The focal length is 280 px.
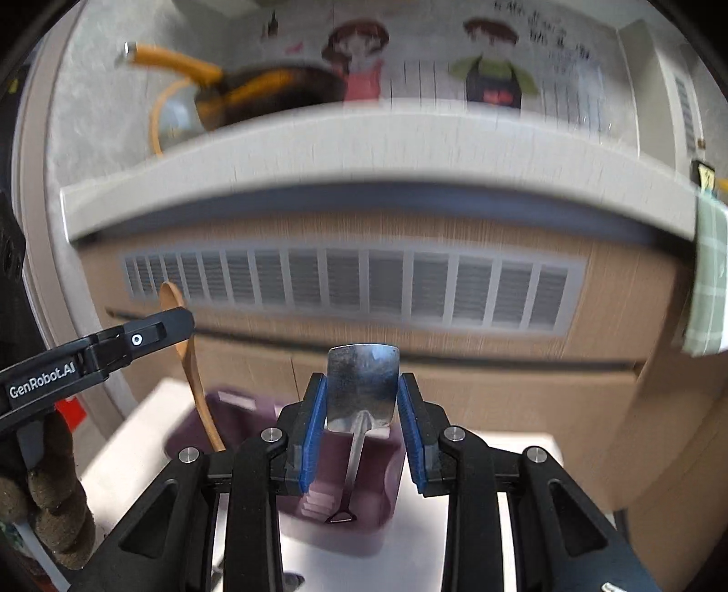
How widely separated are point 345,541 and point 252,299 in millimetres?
247

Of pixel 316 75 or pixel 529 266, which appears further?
pixel 316 75

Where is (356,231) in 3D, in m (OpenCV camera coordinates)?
(-0.005, -0.062, 0.220)

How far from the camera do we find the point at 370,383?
12.0 cm

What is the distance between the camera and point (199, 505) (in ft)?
0.161

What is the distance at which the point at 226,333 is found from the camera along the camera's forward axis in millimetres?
304

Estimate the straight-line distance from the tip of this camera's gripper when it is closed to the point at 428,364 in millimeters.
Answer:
150

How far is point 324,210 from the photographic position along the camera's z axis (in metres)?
0.218

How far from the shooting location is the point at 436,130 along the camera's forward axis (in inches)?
5.97

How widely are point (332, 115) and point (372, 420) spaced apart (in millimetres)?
190

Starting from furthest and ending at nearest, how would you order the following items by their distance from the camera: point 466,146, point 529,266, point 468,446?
point 529,266, point 466,146, point 468,446

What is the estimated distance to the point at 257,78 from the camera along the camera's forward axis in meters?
0.291

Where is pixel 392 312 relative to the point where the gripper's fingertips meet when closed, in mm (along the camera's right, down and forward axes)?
(24, -34, 114)

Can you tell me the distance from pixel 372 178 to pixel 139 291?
1.184ft

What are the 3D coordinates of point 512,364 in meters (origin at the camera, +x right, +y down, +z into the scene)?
(0.147, 0.055, 0.246)

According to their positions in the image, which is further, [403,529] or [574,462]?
[574,462]

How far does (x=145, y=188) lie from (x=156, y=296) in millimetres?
155

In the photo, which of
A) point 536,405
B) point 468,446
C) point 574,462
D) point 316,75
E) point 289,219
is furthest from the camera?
point 316,75

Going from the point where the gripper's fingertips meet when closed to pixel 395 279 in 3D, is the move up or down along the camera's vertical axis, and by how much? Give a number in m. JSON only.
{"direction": "up", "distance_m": 0.061}

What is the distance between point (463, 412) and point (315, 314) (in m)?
0.190

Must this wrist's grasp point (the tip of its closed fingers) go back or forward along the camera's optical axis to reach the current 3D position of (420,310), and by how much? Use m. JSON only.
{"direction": "forward", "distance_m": 0.108}

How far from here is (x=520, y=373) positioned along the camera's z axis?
0.248 meters

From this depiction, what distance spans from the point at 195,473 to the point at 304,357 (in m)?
0.238

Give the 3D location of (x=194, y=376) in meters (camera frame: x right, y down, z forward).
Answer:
(-0.104, 0.042, 0.146)

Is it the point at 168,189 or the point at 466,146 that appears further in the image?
the point at 168,189

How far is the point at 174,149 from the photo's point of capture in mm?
496

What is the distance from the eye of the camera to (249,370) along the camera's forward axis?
0.321m
